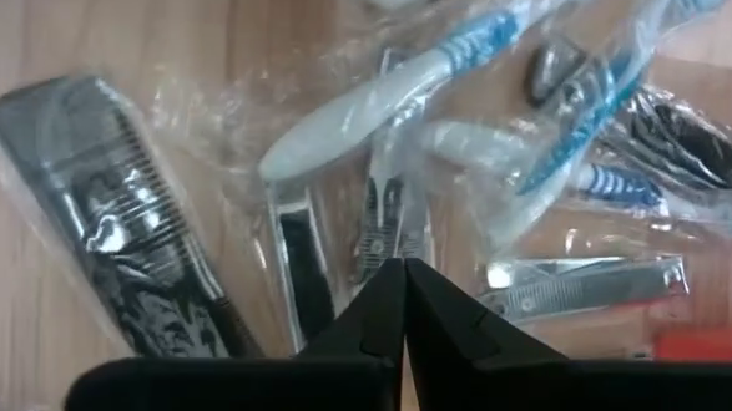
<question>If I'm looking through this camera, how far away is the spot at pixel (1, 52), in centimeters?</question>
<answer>11.1 cm</answer>
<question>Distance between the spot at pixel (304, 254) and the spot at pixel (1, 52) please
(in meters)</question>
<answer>0.101 m</answer>
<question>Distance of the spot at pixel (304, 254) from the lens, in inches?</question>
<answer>5.1 in</answer>
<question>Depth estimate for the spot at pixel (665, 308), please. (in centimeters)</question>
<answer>16.4 cm</answer>
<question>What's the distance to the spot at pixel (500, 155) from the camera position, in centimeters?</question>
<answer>14.2 cm</answer>
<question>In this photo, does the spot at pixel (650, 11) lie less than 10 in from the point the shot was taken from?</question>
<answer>yes</answer>
